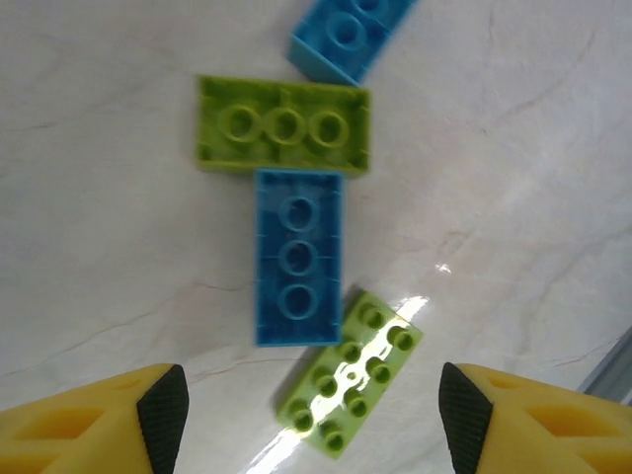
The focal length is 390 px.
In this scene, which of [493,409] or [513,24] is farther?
[513,24]

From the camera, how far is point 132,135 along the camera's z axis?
0.153 m

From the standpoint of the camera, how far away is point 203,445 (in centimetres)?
15.7

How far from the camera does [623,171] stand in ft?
0.615

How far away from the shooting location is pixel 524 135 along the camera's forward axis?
0.179 meters

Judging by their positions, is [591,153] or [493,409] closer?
[493,409]

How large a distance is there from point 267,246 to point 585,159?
0.522ft

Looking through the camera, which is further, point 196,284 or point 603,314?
point 603,314

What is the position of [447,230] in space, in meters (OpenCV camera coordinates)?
(0.062, -0.003, 0.173)

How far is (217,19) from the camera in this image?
15.7cm

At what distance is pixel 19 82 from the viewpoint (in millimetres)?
146

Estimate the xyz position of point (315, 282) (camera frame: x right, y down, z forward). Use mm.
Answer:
(2, 16, 143)

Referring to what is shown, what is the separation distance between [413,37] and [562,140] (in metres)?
0.086

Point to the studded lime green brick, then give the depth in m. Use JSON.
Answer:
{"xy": [351, 387], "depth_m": 0.156}

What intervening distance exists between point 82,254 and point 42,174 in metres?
0.034

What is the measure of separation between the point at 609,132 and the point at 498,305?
10.2cm

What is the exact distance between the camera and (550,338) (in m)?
0.182

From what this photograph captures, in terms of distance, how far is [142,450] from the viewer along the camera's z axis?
0.071 metres
